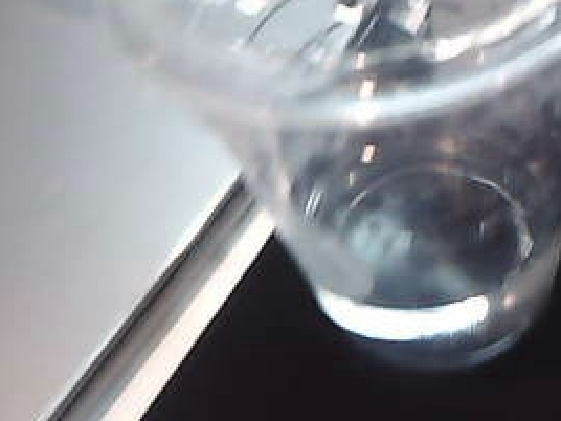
[request] What's the depth to point (396,365)?
[reply] 24.4 centimetres
[request] What's the depth to point (369,59)?
[reply] 14.2 centimetres
[request] What's the depth to point (329,105)?
[reply] 14.2 centimetres
[request] What's the depth to point (28,380)?
[reply] 25.4 centimetres
